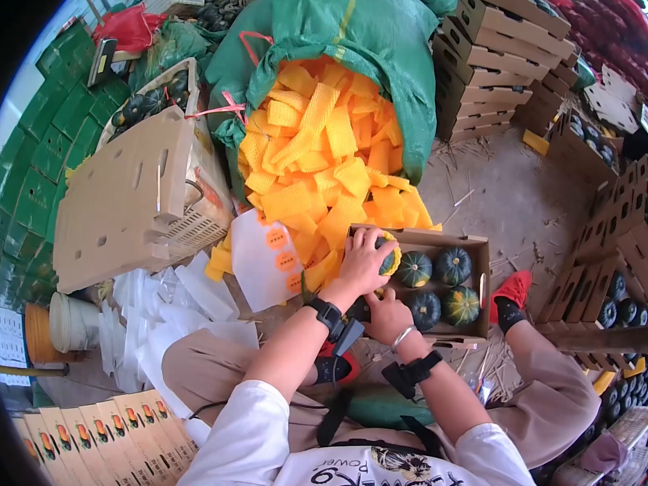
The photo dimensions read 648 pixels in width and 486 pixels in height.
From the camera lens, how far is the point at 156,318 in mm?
695

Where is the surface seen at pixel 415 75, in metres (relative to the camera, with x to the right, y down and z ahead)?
(0.198, -0.396, 0.460)

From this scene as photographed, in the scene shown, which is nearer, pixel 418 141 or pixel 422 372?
pixel 422 372

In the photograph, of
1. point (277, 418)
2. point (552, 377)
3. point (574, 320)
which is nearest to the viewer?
point (277, 418)

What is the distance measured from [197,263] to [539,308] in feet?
3.698

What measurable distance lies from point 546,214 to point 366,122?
0.732 meters

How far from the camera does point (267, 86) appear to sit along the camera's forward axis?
1.591 ft

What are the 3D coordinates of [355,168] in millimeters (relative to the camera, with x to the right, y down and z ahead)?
(66, -165, 533)

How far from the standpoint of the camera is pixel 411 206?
62.0cm

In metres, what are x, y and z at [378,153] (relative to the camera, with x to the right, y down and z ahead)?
(0.143, -0.247, 0.647)

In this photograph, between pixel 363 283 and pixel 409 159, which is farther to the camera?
pixel 409 159

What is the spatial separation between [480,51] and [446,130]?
0.344m

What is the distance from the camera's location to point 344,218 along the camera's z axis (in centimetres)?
59.6

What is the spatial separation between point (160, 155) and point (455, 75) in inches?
31.00

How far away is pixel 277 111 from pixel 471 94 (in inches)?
21.98

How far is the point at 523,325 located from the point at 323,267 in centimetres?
51.3

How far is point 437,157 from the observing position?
30.15 inches

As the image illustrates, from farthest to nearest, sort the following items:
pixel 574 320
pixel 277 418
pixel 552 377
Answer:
1. pixel 574 320
2. pixel 552 377
3. pixel 277 418

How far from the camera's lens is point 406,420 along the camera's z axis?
14.80 inches

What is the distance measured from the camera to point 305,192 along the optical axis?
23.31 inches

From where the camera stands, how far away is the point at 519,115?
67.6 centimetres

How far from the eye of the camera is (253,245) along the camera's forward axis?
26.37 inches

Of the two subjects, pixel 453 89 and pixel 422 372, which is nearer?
pixel 422 372
